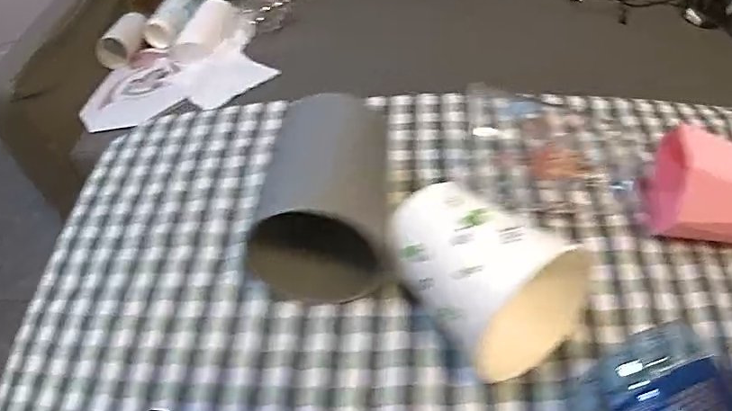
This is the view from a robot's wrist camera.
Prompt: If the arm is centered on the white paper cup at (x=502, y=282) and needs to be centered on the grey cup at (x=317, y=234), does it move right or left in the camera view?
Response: Left

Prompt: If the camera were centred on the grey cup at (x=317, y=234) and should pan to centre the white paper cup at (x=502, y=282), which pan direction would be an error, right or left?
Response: Left

